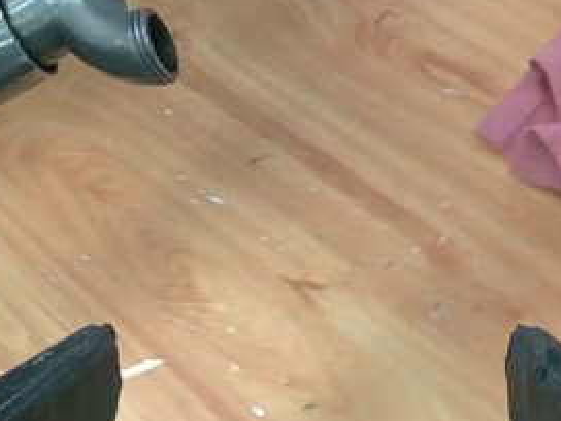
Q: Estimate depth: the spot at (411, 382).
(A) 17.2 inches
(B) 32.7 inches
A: A
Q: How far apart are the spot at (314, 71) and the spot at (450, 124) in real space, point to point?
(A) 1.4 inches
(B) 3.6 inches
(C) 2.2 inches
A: B
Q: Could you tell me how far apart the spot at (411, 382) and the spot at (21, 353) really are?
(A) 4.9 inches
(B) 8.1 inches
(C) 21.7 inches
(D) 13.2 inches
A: B
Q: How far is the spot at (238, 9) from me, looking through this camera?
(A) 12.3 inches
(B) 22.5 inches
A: B
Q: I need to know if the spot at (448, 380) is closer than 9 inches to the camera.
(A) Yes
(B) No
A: B
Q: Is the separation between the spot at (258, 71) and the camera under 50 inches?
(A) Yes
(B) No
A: A
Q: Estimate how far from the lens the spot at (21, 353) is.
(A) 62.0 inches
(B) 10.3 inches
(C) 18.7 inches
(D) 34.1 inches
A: C
